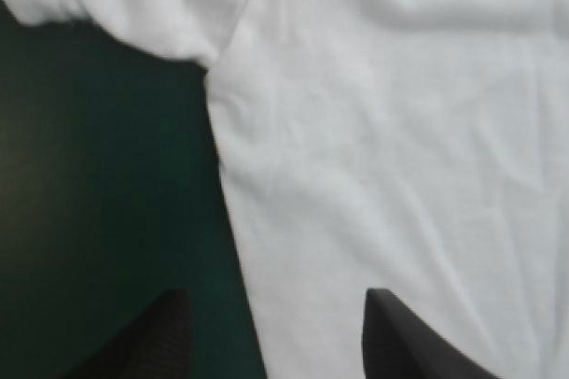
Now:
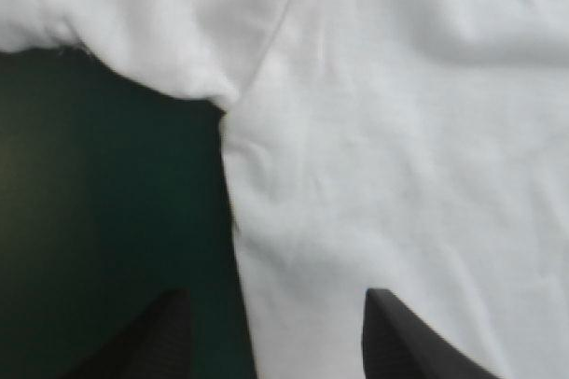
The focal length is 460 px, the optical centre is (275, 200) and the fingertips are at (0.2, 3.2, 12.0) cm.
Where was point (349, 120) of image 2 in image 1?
[311, 76]
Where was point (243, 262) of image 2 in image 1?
[229, 194]
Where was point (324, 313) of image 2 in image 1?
[300, 237]
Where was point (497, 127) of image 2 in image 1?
[438, 81]
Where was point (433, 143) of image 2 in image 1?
[384, 95]
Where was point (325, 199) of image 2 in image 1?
[296, 142]
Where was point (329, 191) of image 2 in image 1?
[299, 136]
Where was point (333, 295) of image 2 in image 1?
[307, 222]
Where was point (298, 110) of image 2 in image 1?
[268, 68]
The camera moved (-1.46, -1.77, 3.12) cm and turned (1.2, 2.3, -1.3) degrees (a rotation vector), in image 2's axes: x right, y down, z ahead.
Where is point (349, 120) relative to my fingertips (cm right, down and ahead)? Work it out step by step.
Same point in image 1: (311, 76)
Lens distortion: small
With the camera's turn undone = (311, 76) rotated by (-1.2, -2.3, 1.3) degrees = (295, 87)
Shift in x = 295 - 349 = -54 px
Pixels from centre = 295 - 275 = 20 px
Depth = (focal length · move right - pixels from centre · move ahead) / shift = (460 · (-1.46) - 20 · 3.12) / (-54) = (-671.6 - 62.4) / (-54) = -734 / (-54) = 13.6 cm
Right of the camera = (x - centre x) · depth / focal length = (349 - 275) · 13.6 / 460 = 2.2 cm
Down from the camera = (y - centre y) · depth / focal length = (120 - 200) · 13.6 / 460 = -2.4 cm
From the fingertips = (right, down, depth) - fingertips = (2.2, -2.4, 13.6) - (0.2, 3.2, 12.0) = (2.0, -5.6, 1.6) cm
If I closed now, would that point be between the fingertips? no
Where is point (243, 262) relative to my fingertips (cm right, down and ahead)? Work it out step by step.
Same point in image 1: (229, 194)
Lens distortion: small
With the camera's turn undone = (229, 194) rotated by (-1.2, -2.3, 1.3) degrees = (210, 202)
Shift in y = 202 - 262 = -60 px
Pixels from centre = 202 - 200 = 2 px
Depth = (focal length · move down - pixels from centre · move ahead) / shift = (460 · (-1.77) - 2 · 3.12) / (-60) = (-814.2 - 6.24) / (-60) = -820.44 / (-60) = 13.7 cm
Right of the camera = (x - centre x) · depth / focal length = (243 - 275) · 13.7 / 460 = -1.0 cm
Down from the camera = (y - centre y) · depth / focal length = (262 - 200) · 13.7 / 460 = 1.8 cm
From the fingertips = (right, down, depth) - fingertips = (-1.0, 1.8, 13.7) - (0.2, 3.2, 12.0) = (-1.2, -1.4, 1.7) cm
If I closed now, would that point be between the fingertips? no
